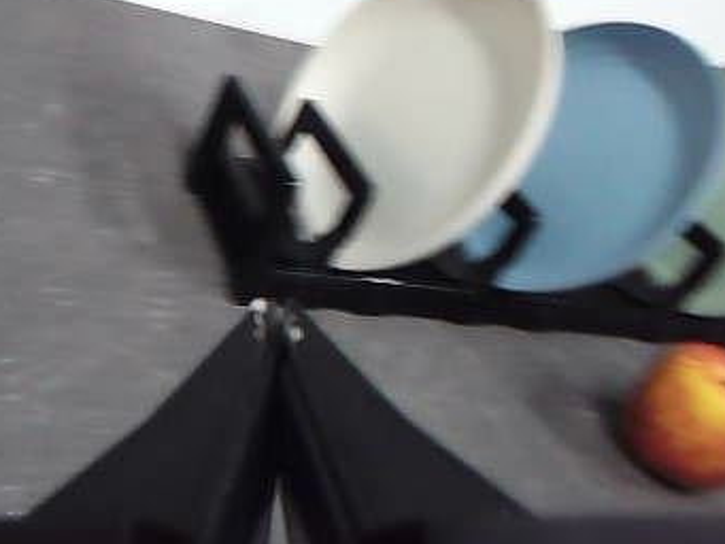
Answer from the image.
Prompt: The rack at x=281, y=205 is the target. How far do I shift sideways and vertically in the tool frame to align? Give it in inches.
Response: Right: 0.1 inches; down: 5.1 inches

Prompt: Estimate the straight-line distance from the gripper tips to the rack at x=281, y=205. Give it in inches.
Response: Roughly 14.3 inches

